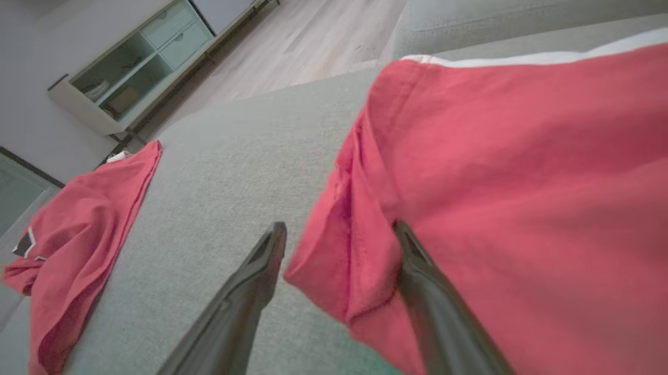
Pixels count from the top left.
1. Camera distance of the spot at x=114, y=271?
Approximately 24cm
2. How far is the spot at x=131, y=43 located from the spot at x=121, y=342?
Approximately 217cm
3. Please estimate how far the spot at x=146, y=230 lies from the spot at x=114, y=271.
Approximately 4cm
4. Is the spot at x=151, y=273 set back farther from the camera than the spot at x=131, y=43? True or false?
False
5. which is deeper the spot at x=334, y=60 or the spot at x=146, y=230
The spot at x=334, y=60
6. Ranking the spot at x=121, y=342 and the spot at x=64, y=123 by distance from the camera, which comes out farther?
The spot at x=64, y=123
